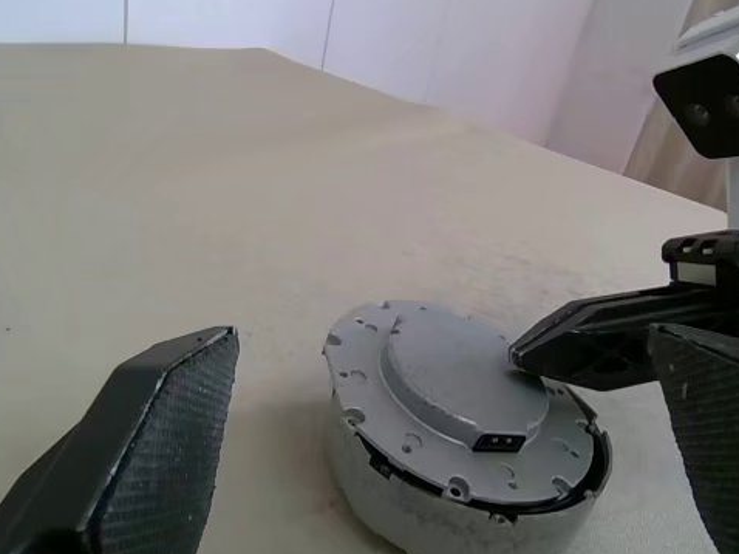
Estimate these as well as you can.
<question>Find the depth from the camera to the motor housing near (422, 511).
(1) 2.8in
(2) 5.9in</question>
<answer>2</answer>
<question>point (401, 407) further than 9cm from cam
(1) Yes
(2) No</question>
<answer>1</answer>
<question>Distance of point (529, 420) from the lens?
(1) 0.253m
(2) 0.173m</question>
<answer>2</answer>
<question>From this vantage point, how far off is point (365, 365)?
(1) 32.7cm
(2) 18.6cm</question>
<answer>2</answer>
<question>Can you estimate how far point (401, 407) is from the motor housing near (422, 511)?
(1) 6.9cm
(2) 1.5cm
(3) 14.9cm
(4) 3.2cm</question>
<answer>4</answer>
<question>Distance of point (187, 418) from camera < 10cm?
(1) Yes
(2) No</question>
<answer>1</answer>
